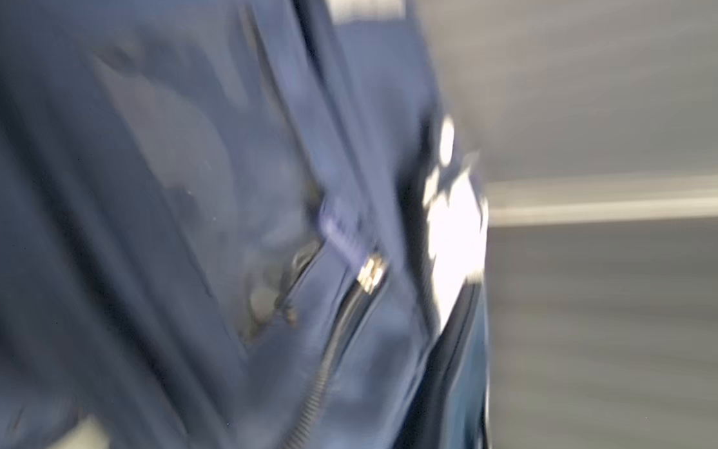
The depth at the spot at pixel 626,319 is 74.4 cm.
Of the spot at pixel 495,24 and the spot at pixel 613,202, the more remote from the camera is the spot at pixel 613,202.
The spot at pixel 510,207 and the spot at pixel 626,319 sit about 23.3 cm from each other.
Measured from the camera, the farther of the spot at pixel 544,438 and the spot at pixel 521,216 is the spot at pixel 521,216.
The spot at pixel 510,207 and the spot at pixel 662,362 differ in depth, and the closer of them is the spot at pixel 662,362.
